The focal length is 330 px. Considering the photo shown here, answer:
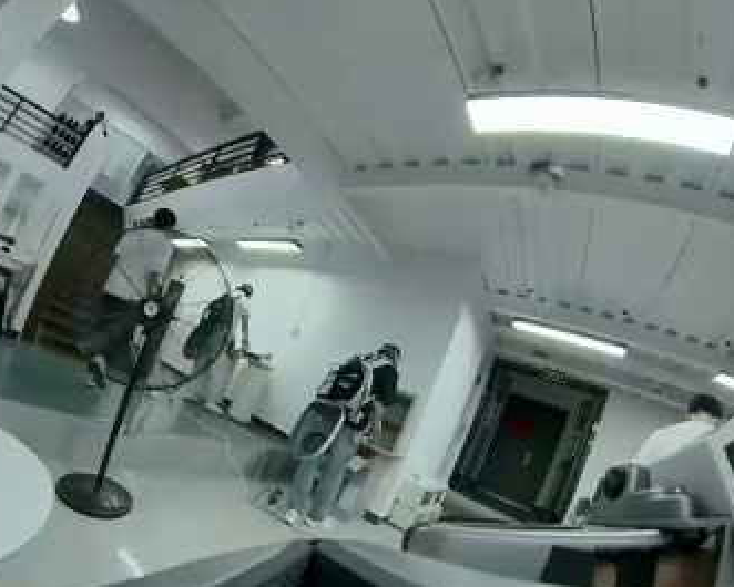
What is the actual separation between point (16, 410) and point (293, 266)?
154.34 inches

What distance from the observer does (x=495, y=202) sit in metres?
2.81

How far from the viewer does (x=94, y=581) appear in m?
0.65

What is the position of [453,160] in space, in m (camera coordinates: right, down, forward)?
(0.650, -1.005, 2.559)

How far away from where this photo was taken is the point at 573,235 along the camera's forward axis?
9.111 ft

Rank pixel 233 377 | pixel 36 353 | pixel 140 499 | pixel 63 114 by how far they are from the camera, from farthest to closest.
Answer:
pixel 63 114 → pixel 233 377 → pixel 36 353 → pixel 140 499

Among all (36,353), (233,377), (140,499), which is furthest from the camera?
(233,377)

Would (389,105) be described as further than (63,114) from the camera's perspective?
No

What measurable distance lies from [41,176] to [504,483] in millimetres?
10264

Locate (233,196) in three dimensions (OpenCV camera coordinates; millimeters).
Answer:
(-1713, -1357, 4312)

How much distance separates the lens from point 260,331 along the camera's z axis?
452.4 cm

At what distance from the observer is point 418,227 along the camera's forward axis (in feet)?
11.69

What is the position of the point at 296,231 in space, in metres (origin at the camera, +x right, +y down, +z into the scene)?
(-0.980, -0.899, 4.761)

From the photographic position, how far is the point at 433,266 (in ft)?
12.65

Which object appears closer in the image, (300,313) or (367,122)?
(367,122)

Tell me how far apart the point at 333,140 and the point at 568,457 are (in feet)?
19.30

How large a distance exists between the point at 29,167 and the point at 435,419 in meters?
7.94

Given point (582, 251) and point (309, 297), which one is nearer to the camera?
point (582, 251)

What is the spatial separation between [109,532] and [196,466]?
1187 millimetres

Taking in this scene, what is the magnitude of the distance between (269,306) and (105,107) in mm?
6017

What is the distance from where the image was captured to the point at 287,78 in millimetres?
2312

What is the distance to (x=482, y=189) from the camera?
94.01 inches

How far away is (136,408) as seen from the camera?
2.20 meters
